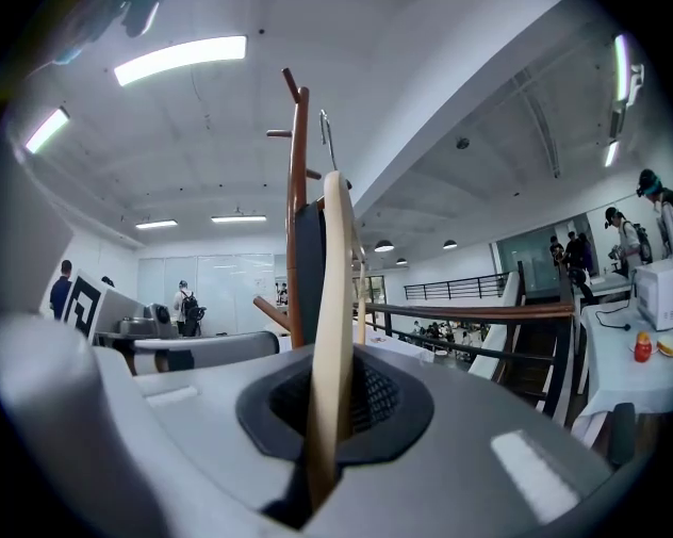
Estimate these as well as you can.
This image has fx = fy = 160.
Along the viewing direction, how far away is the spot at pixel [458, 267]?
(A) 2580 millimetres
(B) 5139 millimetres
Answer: (B) 5139 millimetres
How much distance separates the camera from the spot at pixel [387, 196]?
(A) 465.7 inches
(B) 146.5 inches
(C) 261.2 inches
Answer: (B) 146.5 inches
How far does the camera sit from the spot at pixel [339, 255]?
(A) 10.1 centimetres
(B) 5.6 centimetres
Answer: (A) 10.1 centimetres
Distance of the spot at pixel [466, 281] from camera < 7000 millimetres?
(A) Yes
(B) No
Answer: (A) Yes
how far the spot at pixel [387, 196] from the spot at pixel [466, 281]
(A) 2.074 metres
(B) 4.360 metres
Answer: (B) 4.360 metres
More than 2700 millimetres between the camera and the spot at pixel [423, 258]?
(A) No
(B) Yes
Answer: (B) Yes
